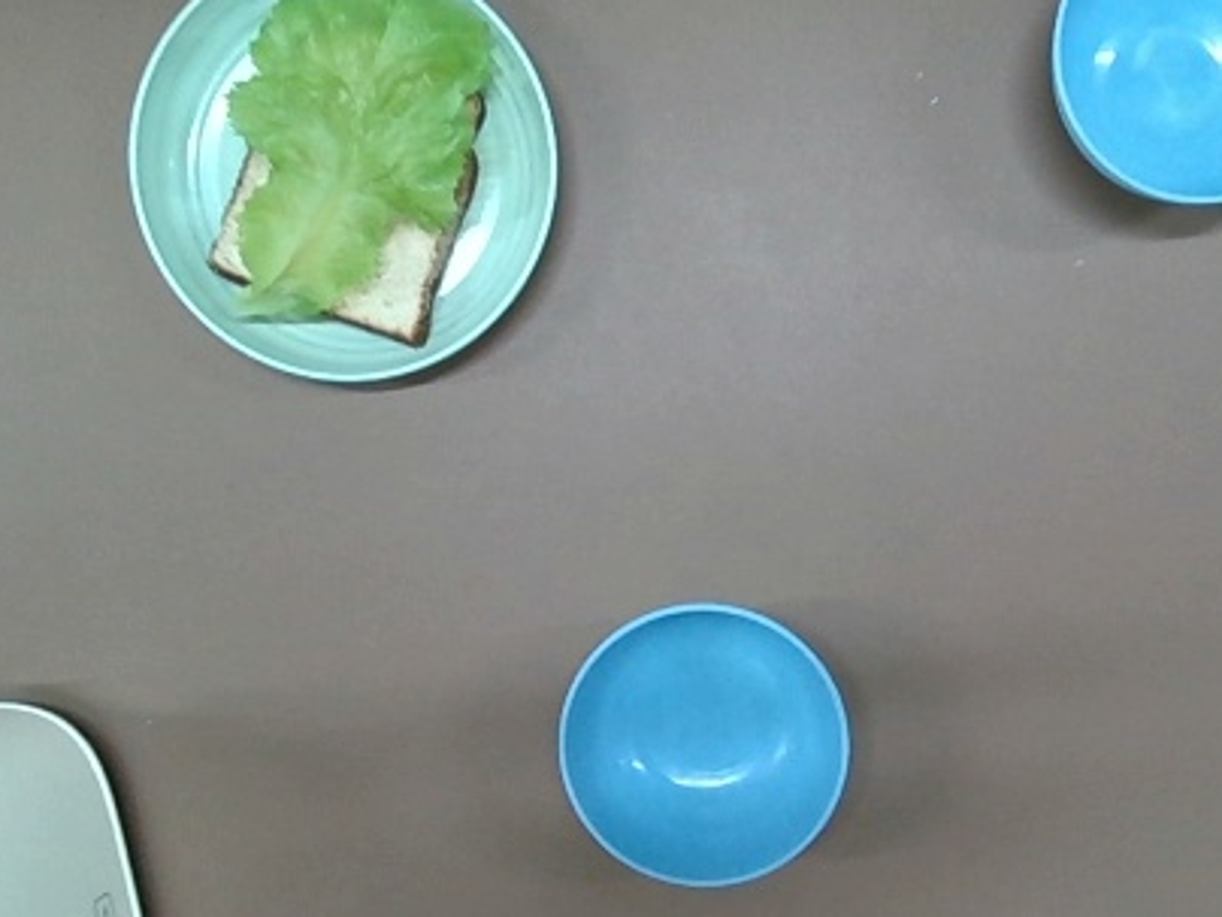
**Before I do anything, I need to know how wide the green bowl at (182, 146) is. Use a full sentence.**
To fit around the green bowl at (182, 146), the fingers should spread 19.9 cm.

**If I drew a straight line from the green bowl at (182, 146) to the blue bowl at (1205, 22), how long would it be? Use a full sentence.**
The distance of the green bowl at (182, 146) from the blue bowl at (1205, 22) is about 48.3 cm.

